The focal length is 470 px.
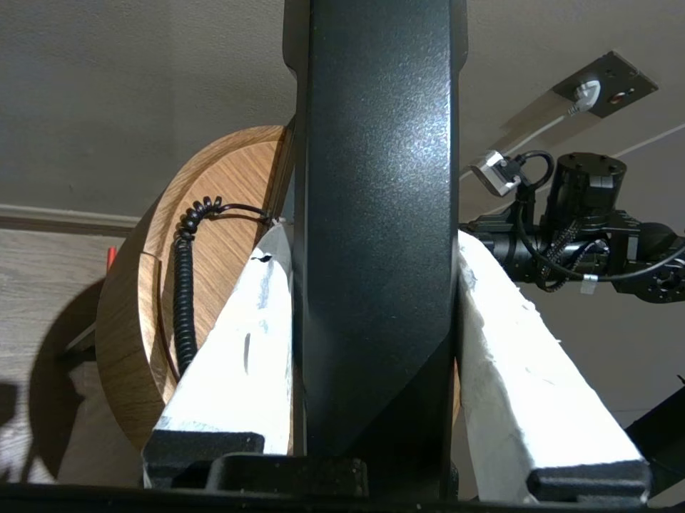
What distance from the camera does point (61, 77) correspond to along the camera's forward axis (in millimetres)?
466

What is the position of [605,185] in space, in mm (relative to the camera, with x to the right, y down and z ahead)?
(232, -63, 417)

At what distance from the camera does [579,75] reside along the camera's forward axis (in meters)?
0.668

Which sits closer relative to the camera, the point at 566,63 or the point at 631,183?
the point at 566,63

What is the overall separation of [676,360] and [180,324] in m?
0.867

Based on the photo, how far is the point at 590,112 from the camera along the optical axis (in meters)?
0.770

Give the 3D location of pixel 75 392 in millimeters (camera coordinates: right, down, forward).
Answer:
(-446, 228, 753)

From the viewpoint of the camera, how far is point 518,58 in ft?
2.064

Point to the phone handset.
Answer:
(378, 249)

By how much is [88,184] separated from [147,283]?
412mm

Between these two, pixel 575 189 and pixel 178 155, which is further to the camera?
pixel 178 155

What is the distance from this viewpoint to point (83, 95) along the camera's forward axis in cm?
49.9

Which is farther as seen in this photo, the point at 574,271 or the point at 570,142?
the point at 570,142

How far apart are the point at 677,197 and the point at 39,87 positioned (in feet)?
3.253

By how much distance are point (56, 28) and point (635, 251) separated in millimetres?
567

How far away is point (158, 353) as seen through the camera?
1.145 feet

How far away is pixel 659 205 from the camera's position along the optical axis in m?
0.867

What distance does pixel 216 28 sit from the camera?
0.456 metres
